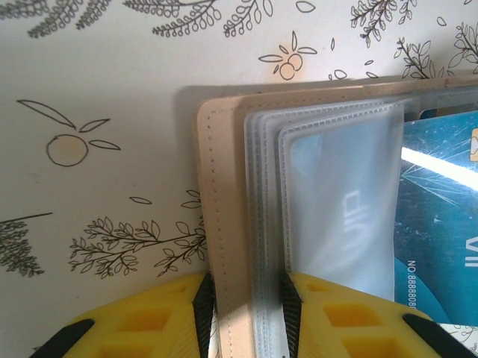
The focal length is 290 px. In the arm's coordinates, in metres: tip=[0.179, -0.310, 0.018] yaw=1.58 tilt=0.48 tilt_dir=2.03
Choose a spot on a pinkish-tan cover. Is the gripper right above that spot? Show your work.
Pinkish-tan cover: at (222, 224)
Spot straight below the gripper: (247, 285)
Error right in the image ≈ -0.008 m
Error up in the image ≈ 0.023 m
Image right, in the arm's axes = (cos(yaw), sin(yaw)) = (cos(1.58), sin(1.58)) = (-0.009, 1.000)
Image up, in the arm's axes = (-sin(yaw), cos(yaw)) = (-1.000, -0.009)
Move = error right × image right + error up × image up = -0.008 × (-0.009, 1.000) + 0.023 × (-1.000, -0.009) = (-0.023, -0.008) m
Target = tip + move = (0.179, -0.310) + (-0.023, -0.008) = (0.156, -0.318) m
Distance to move = √((-0.023)² + (-0.008)²) = 0.024 m
Lined up (within 0.02 m)? 0.024 ≥ 0.02, so no
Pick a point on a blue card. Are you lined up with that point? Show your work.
Blue card: at (441, 216)
Spot straight below the gripper: (247, 285)
Error right in the image ≈ 0.067 m
Error up in the image ≈ 0.017 m
Image right, in the arm's axes = (cos(yaw), sin(yaw)) = (cos(1.58), sin(1.58)) = (-0.009, 1.000)
Image up, in the arm's axes = (-sin(yaw), cos(yaw)) = (-1.000, -0.009)
Move = error right × image right + error up × image up = 0.067 × (-0.009, 1.000) + 0.017 × (-1.000, -0.009) = (-0.018, 0.067) m
Target = tip + move = (0.179, -0.310) + (-0.018, 0.067) = (0.161, -0.243) m
Distance to move = √((-0.018)² + 0.067²) = 0.069 m
Lined up (within 0.02 m)? 0.069 ≥ 0.02, so no
